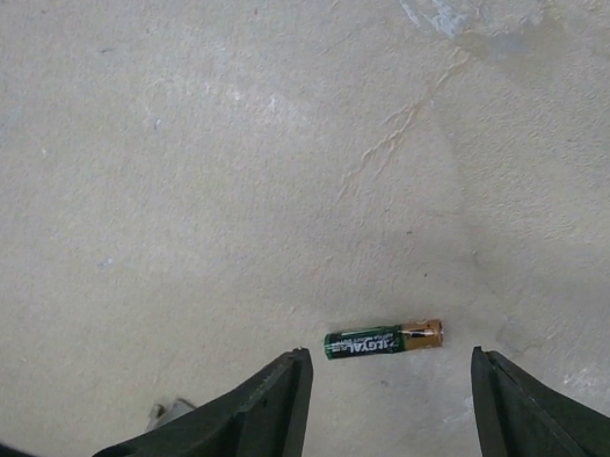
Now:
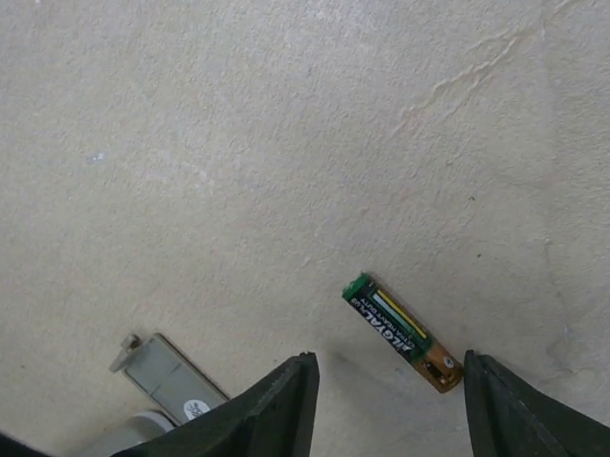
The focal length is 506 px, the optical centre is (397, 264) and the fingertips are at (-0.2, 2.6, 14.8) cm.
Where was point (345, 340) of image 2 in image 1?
[336, 367]
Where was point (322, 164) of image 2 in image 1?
[290, 230]
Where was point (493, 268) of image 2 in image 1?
[438, 282]
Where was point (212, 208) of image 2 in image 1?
[208, 283]
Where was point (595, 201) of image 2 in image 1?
[501, 214]
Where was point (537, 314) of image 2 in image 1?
[481, 311]
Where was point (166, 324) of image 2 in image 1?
[185, 388]
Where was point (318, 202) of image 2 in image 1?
[292, 260]
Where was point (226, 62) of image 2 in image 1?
[200, 168]
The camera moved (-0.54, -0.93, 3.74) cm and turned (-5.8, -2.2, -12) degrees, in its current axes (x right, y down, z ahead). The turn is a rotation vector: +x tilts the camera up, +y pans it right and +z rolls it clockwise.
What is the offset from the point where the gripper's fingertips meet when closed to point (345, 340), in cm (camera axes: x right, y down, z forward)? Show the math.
In image 1: (336, 367)
Lens distortion: small
With the camera's turn undone = (336, 367) rotated by (5.8, 2.2, 12) degrees = (342, 302)
Parallax in y = 302 − 340 = -38 px
Pixels from centre = 302 − 264 = 38 px
Depth = (focal length × move down − pixels from centre × move ahead) ÷ parallax = (506 × (-0.93) − 38 × 3.74) ÷ (-38) = (-470.58 − 142.12) ÷ (-38) = -612.7 ÷ (-38) = 16.1 cm
Right of the camera = (x − centre x) × depth ÷ focal length = (345 − 397) × 16.1 ÷ 506 = -1.7 cm
Down from the camera = (y − centre y) × depth ÷ focal length = (340 − 264) × 16.1 ÷ 506 = 2.4 cm
From the fingertips = (right, down, depth) − fingertips = (-1.7, 2.4, 16.1) − (-0.2, 2.6, 14.8) = (-1.5, -0.2, 1.3) cm
Between the fingers? maybe
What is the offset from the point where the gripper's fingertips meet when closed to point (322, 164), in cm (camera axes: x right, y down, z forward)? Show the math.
In image 1: (290, 230)
Lens distortion: small
With the camera's turn undone = (290, 230) rotated by (5.8, 2.2, 12) degrees = (323, 159)
Parallax in y = 159 − 164 = -5 px, too small to triangulate
Depth by eye ≈ 14.4 cm
Right of the camera = (x − centre x) × depth ÷ focal length = (322 − 397) × 14.4 ÷ 506 = -2.1 cm
Down from the camera = (y − centre y) × depth ÷ focal length = (164 − 264) × 14.4 ÷ 506 = -2.8 cm
From the fingertips = (right, down, depth) − fingertips = (-2.1, -2.8, 14.4) − (-0.2, 2.6, 14.8) = (-1.9, -5.4, -0.4) cm
Between the fingers? no
